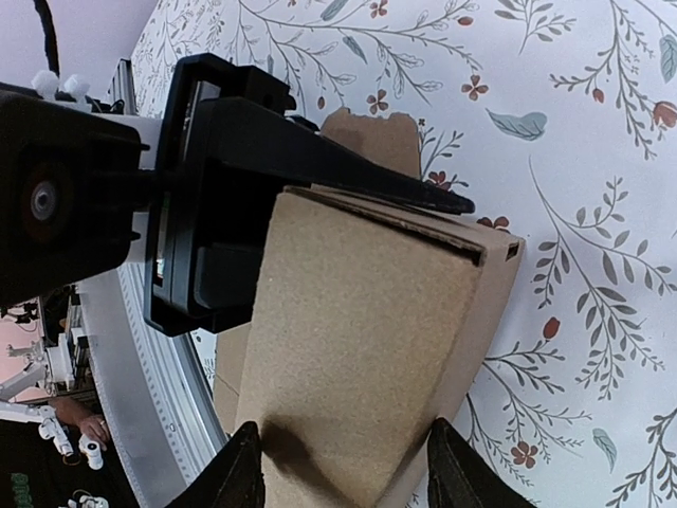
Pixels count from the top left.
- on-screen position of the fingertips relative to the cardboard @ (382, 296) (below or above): below
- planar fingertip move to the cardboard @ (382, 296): right 0.8 cm / up 4.7 cm
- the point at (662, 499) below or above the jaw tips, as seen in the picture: below
